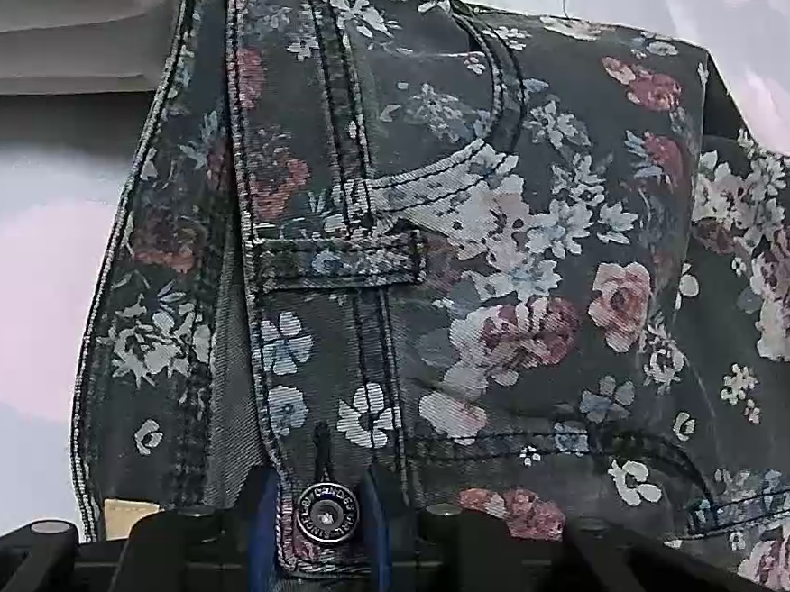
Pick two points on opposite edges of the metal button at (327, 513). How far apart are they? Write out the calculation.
Actual size ≈ 1.5 cm
Edge pixels: (327, 482), (327, 548)
Apparent size = 548 − 482 = 66 px
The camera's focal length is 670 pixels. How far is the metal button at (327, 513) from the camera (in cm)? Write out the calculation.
Depth = focal length × actual size / apparent size = 670 × 1.5 / 66 = 15.2 cm
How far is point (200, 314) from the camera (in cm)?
15.3
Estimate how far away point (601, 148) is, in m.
0.17
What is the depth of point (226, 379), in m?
0.15
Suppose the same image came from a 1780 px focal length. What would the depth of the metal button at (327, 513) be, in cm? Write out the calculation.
Depth = focal length × actual size / apparent size = 1780 × 1.5 / 66 = 40.5 cm
